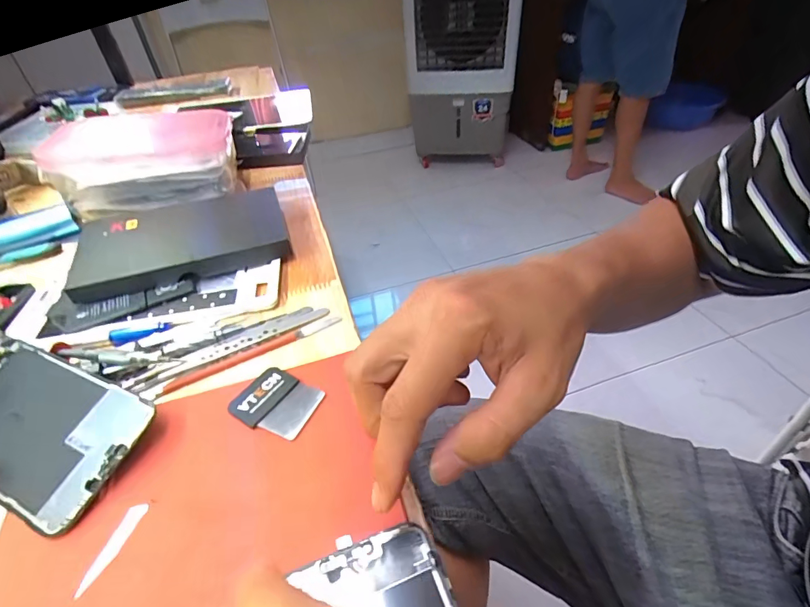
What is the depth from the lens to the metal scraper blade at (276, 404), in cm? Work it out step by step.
Edges: (245, 388), (308, 421)
True size across the line of sight ≈ 4.3 cm
Size in pixels = sqrt((308 - 245)^2 + (421 - 388)^2) = 71 px
Focal length ≈ 420 px
Distance = focal length * true size / size in pixels = 420 * 4.3 / 71 = 25.4 cm
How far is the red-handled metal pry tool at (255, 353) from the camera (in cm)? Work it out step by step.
Edges: (155, 395), (340, 318)
True size across the line of sight ≈ 14.2 cm
Size in pixels = sqrt((340 - 155)^2 + (395 - 318)^2) = 200 px
Distance = focal length * true size / size in pixels = 420 * 14.2 / 200 = 29.8 cm
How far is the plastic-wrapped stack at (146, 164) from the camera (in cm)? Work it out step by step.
Edges: (41, 176), (233, 141)
True size across the line of sight ≈ 20.3 cm
Size in pixels = sqrt((233 - 41)^2 + (176 - 141)^2) = 195 px
Distance = focal length * true size / size in pixels = 420 * 20.3 / 195 = 43.7 cm
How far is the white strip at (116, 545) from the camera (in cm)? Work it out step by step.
Edges: (142, 503), (77, 598)
True size across the line of sight ≈ 5.5 cm
Size in pixels = sqrt((142 - 77)^2 + (598 - 503)^2) = 115 px
Distance = focal length * true size / size in pixels = 420 * 5.5 / 115 = 20.1 cm
